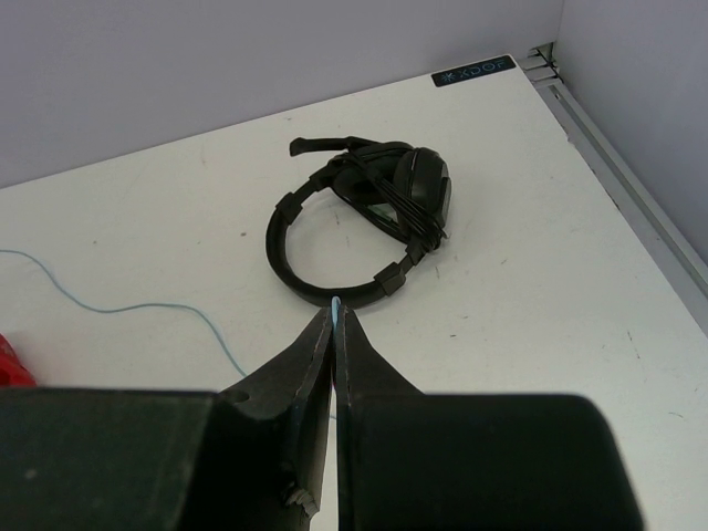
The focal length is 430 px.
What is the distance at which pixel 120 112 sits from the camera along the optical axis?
59.6cm

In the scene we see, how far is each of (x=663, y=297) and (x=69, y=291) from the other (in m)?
0.622

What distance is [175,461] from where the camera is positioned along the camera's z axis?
0.102ft

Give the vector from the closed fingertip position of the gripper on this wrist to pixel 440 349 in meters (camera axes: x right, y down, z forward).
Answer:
(0.082, 0.051, 0.231)

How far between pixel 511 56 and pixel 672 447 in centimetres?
51.3

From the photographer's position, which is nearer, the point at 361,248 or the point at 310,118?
the point at 361,248

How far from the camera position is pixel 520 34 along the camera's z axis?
58.9 cm

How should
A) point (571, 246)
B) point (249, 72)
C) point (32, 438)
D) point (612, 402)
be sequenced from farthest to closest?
point (249, 72)
point (571, 246)
point (612, 402)
point (32, 438)

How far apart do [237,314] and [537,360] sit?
28.6 cm

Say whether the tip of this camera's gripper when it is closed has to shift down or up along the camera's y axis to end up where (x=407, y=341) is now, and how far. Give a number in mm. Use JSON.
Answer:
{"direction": "down", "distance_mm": 46}

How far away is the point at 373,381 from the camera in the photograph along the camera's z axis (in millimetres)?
85

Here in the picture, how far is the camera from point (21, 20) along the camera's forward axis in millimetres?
494

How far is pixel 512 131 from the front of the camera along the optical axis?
20.18 inches

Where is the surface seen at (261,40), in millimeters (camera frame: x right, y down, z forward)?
(-118, -295, 547)

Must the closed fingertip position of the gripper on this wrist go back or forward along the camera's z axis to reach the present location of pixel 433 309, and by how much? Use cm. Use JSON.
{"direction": "forward", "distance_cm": 25.3}

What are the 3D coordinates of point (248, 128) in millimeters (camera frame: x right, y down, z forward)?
(-152, -206, 620)

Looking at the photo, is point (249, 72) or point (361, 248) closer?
point (361, 248)

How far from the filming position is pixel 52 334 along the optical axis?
0.480m

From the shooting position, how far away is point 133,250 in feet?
1.732

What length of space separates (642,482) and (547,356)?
0.105 metres

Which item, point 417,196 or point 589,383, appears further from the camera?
point 417,196

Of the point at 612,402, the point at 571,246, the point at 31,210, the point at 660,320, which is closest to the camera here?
the point at 612,402

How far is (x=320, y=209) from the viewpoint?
0.502m

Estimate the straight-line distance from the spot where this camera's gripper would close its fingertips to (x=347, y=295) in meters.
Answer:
0.248

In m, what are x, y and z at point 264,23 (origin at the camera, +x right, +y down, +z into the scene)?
(-0.111, -0.308, 0.532)

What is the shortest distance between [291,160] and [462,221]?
0.241 m

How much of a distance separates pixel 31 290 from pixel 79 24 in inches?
12.71
